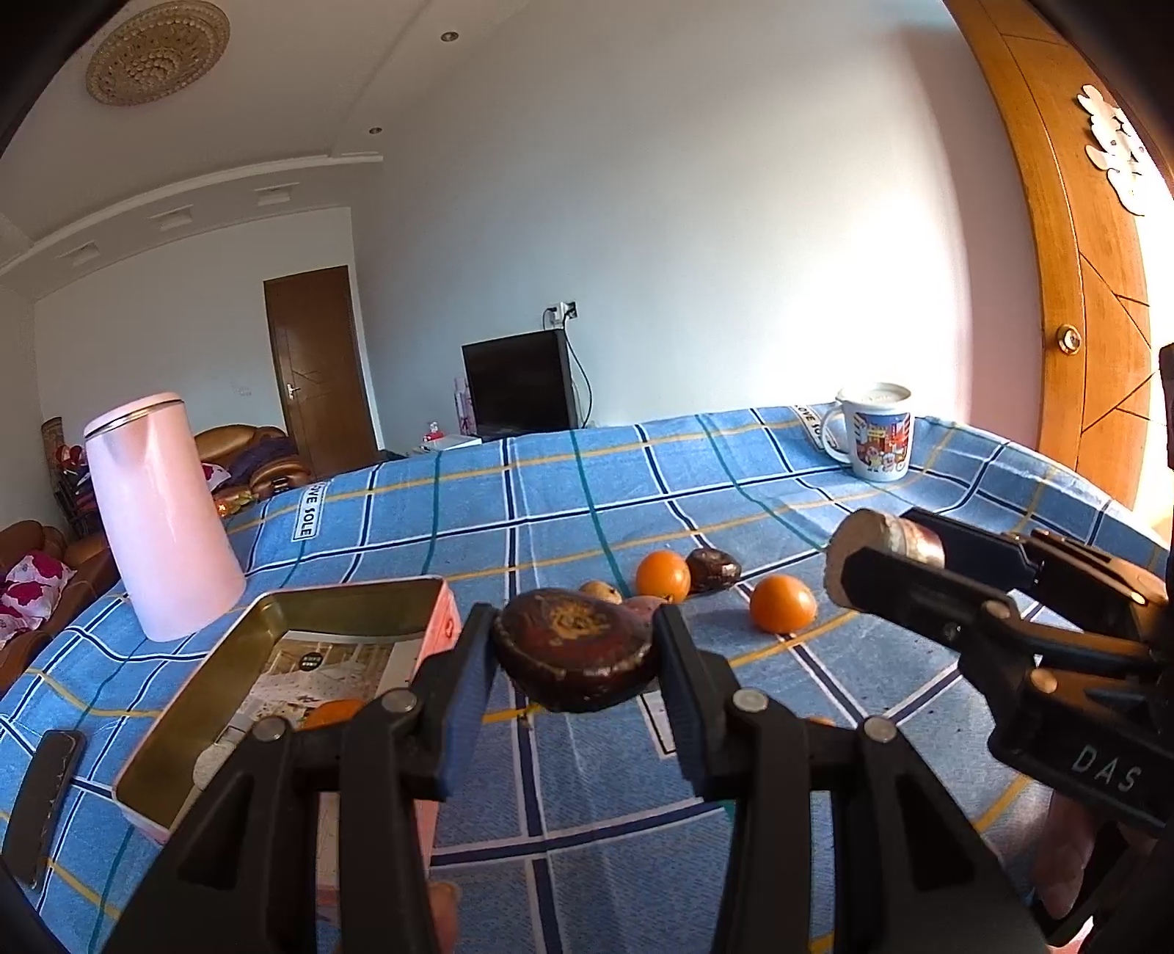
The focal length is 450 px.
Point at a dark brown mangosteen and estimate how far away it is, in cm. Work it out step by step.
Position in the image: (573, 646)
Edge pixels: (497, 650), (653, 650)
Apparent size = 653 − 497 = 156 px
Physical size ≈ 3.7 cm
Depth = focal length × physical size ÷ apparent size = 450 × 3.7 ÷ 156 = 10.7 cm
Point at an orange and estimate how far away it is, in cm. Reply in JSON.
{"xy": [331, 710], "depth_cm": 16.7}
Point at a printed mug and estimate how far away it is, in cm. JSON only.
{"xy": [877, 434], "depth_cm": 39.9}
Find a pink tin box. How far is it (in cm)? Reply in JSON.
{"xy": [353, 610], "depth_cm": 26.9}
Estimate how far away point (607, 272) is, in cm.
155.9
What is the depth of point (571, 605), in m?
0.111
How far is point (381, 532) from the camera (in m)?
0.426
